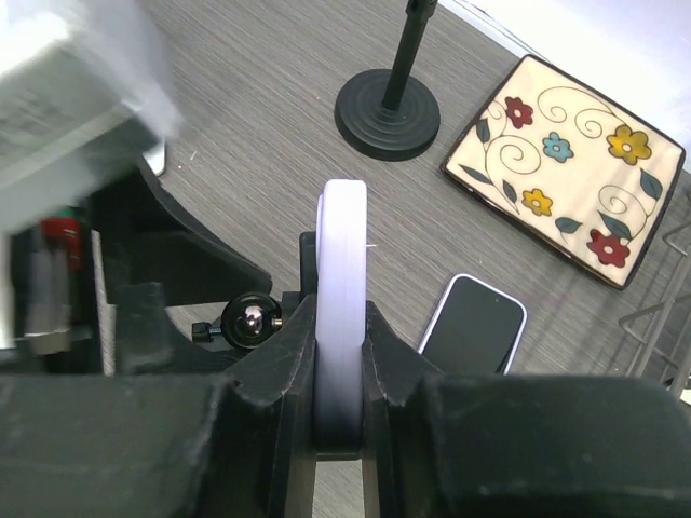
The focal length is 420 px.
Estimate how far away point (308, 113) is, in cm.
44.0
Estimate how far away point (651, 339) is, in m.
0.289
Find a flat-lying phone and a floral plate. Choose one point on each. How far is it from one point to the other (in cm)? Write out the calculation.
Flat-lying phone: pixel (471, 339), depth ≈ 36.4 cm
Floral plate: pixel (553, 155), depth ≈ 44.7 cm
Difference across the image ≈ 21.1 cm
Depth difference = 44.7 - 36.4 = 8.3 cm
Distance = √(difference across the image² + depth difference²) = √(21.1² + 8.3²) = 22.7 cm
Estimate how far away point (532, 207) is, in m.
0.416
